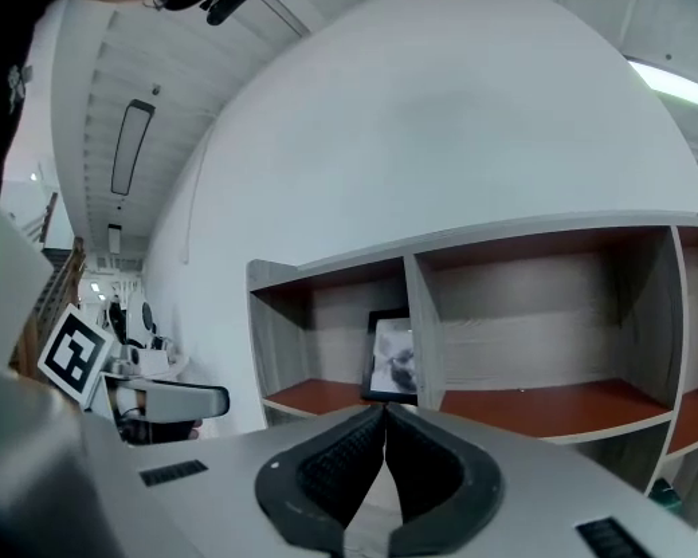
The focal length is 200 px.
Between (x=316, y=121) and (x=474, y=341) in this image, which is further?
(x=316, y=121)

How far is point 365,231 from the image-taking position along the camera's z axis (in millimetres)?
402

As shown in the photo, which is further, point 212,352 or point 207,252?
point 207,252

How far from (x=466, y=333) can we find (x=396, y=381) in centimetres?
13.5

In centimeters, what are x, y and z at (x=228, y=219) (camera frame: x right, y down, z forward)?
(-48.2, -24.3, 77.1)

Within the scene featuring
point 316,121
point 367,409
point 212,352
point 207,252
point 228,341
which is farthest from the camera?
point 207,252

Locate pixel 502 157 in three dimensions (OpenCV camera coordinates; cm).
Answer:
(25.5, -22.2, 26.8)

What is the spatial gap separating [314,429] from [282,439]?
0.014m

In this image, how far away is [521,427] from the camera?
0.446 feet

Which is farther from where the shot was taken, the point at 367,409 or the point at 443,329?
the point at 443,329

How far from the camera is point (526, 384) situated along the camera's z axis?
8.23 inches

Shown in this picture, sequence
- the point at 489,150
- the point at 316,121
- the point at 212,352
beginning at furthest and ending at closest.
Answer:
the point at 212,352 → the point at 316,121 → the point at 489,150

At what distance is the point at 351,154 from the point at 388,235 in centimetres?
23.8

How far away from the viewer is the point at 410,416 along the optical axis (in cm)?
8.2

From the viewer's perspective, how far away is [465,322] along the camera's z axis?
0.278 meters

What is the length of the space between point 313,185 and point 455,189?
0.344 metres

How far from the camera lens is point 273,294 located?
0.413 m

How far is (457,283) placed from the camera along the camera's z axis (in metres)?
0.292

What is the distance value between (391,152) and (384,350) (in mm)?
396

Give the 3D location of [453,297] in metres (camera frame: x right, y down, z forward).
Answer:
(0.164, 0.027, 0.294)

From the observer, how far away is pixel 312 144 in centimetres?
53.9

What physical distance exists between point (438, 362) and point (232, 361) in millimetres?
714

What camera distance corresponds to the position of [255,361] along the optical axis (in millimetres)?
350
